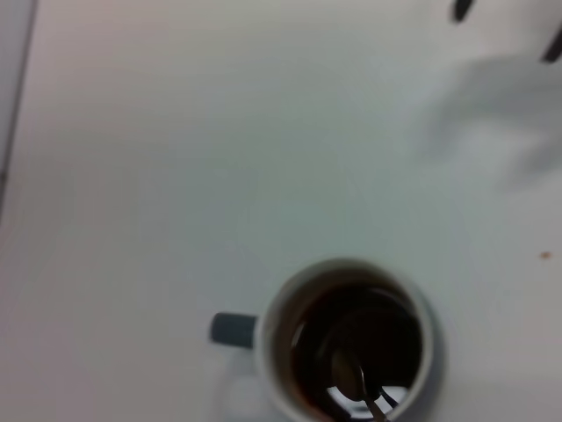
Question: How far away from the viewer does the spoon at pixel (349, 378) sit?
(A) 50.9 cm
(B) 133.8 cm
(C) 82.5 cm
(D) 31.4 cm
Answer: (D) 31.4 cm

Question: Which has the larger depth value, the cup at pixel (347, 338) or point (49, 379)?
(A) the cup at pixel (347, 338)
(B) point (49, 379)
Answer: (B) point (49, 379)

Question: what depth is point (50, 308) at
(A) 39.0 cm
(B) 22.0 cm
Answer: (A) 39.0 cm

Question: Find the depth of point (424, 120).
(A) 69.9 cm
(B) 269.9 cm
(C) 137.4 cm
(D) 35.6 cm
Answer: (D) 35.6 cm

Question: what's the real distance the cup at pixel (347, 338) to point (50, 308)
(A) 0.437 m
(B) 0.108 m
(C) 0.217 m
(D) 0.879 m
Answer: (C) 0.217 m

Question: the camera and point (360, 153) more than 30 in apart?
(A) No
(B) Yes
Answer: (A) No

